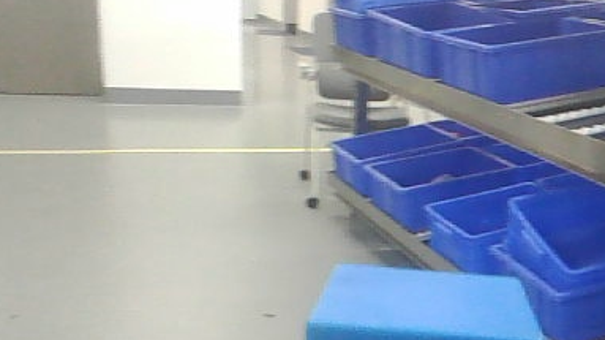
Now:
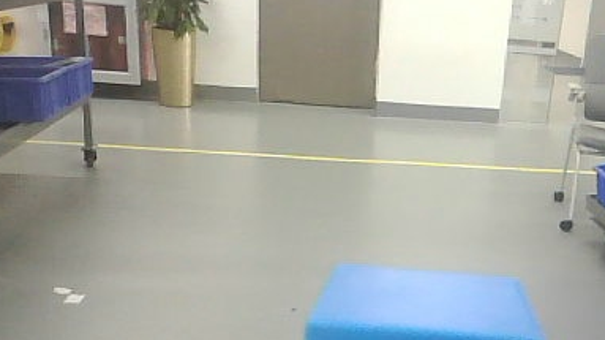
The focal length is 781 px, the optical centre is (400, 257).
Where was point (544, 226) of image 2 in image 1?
[292, 205]
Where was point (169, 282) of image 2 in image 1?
out of view
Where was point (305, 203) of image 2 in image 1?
[25, 204]
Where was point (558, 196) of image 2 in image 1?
[304, 175]
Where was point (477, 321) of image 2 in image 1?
moved
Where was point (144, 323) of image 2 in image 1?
out of view
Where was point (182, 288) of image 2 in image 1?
out of view
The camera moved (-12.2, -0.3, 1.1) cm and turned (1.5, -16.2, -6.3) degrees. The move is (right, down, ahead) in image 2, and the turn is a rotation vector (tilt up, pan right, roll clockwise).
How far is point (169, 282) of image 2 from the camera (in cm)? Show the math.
In image 1: out of view, so can't triangulate
Depth by eye ≈ 268.1 cm
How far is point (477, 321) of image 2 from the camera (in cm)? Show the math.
In image 1: it moved, so can't triangulate
Depth by eye ≈ 10.5 cm
